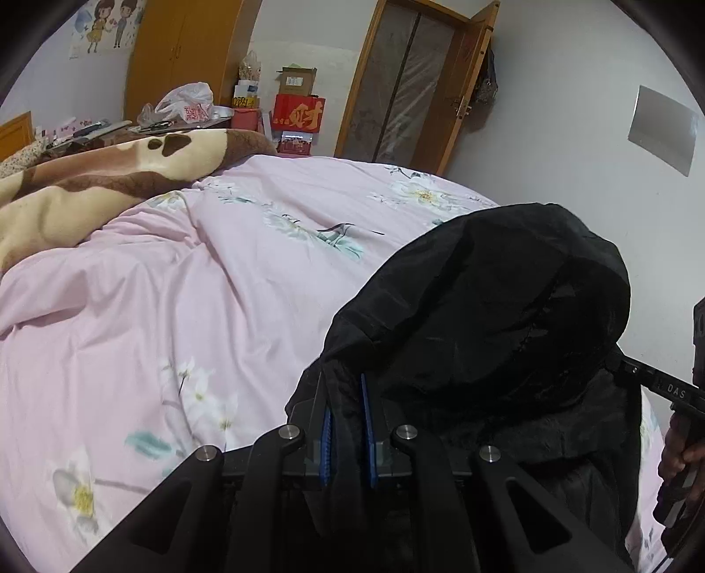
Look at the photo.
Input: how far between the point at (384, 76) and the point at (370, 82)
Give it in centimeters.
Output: 16.1 cm
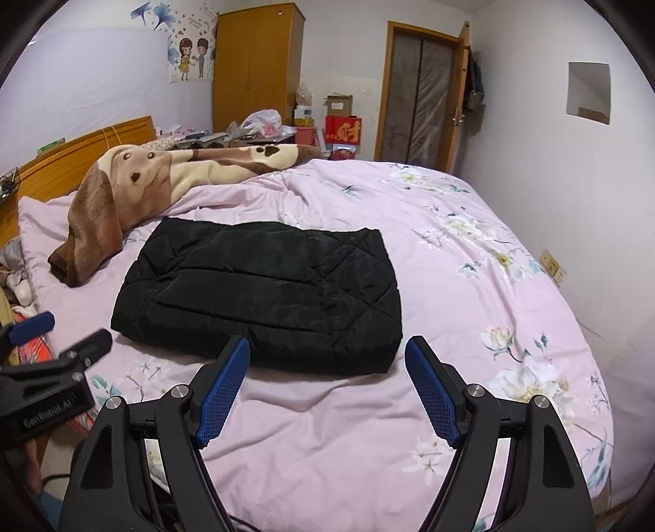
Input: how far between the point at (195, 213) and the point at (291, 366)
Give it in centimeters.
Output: 63.7 cm
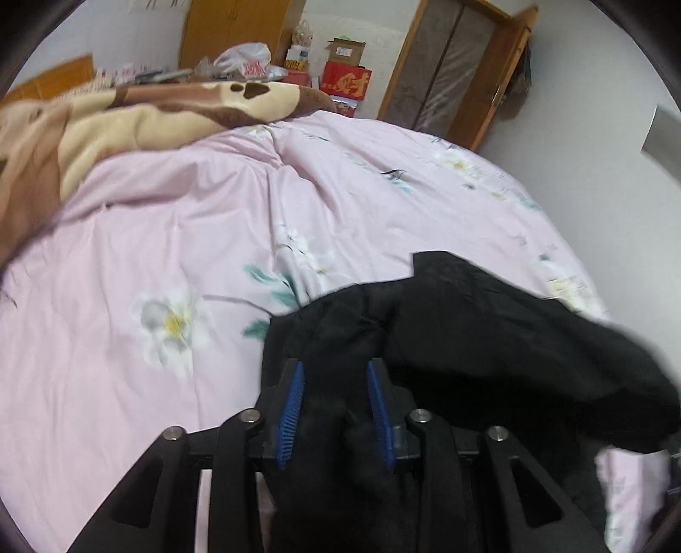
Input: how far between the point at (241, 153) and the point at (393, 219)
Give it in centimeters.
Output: 33.2 cm
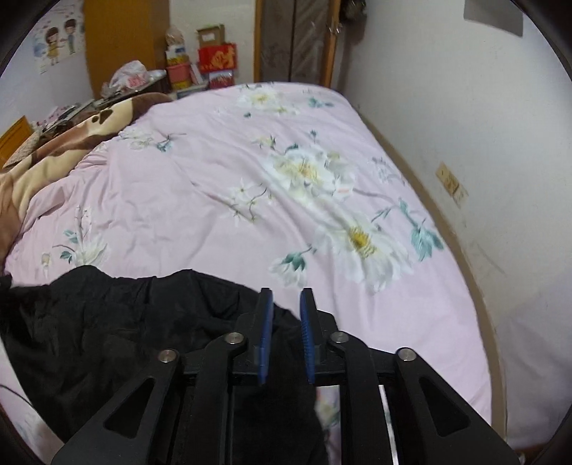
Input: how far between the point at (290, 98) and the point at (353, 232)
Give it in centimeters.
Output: 67.8 cm
